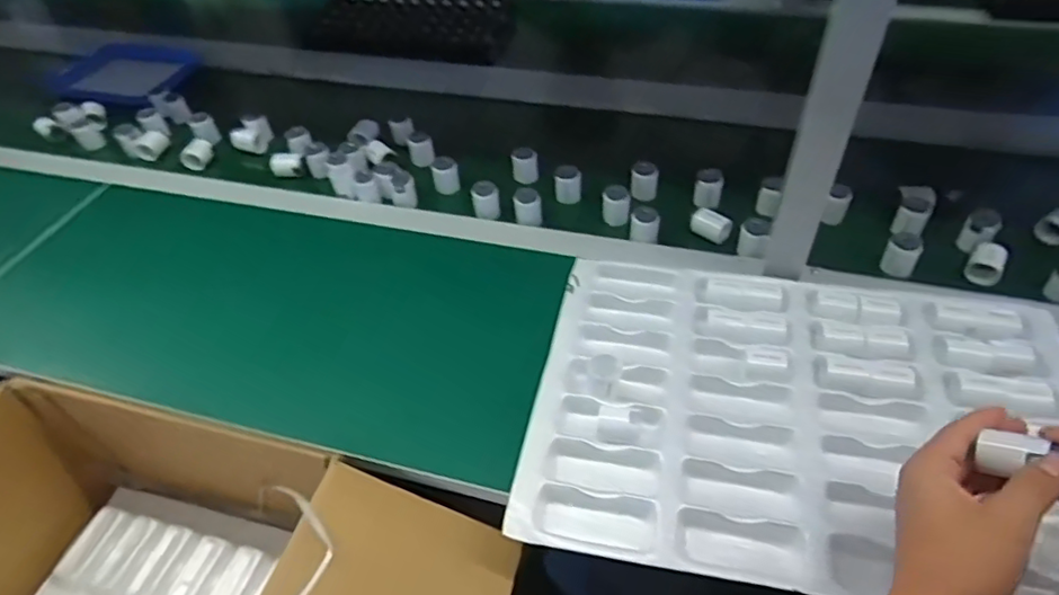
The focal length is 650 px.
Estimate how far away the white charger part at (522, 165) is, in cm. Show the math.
Opposite edges: (524, 146), (524, 184)
True size ≈ 5.0 cm
Size in the image = 184 - 146 = 38 px
Depth = focal length · true size / size in the image = 650 · 5.0 / 38 = 85.5 cm
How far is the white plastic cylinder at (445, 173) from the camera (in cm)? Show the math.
Opposite edges: (445, 156), (445, 195)
True size ≈ 5.2 cm
Size in the image = 195 - 156 = 39 px
Depth = focal length · true size / size in the image = 650 · 5.2 / 39 = 86.7 cm
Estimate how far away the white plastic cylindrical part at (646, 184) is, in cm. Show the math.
Opposite edges: (644, 161), (644, 202)
True size ≈ 5.2 cm
Size in the image = 202 - 161 = 41 px
Depth = focal length · true size / size in the image = 650 · 5.2 / 41 = 82.4 cm
